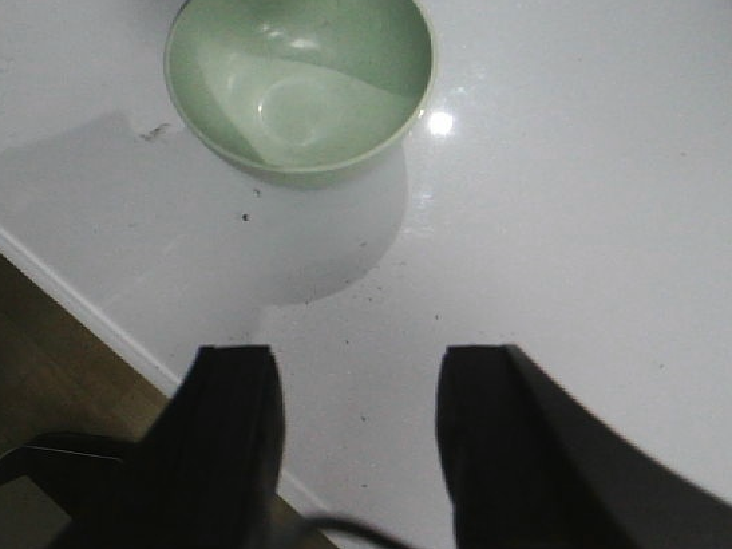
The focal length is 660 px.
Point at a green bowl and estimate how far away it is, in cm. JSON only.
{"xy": [299, 63], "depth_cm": 38.8}
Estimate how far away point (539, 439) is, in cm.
8.9
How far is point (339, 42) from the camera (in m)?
0.375
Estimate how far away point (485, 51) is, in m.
0.400
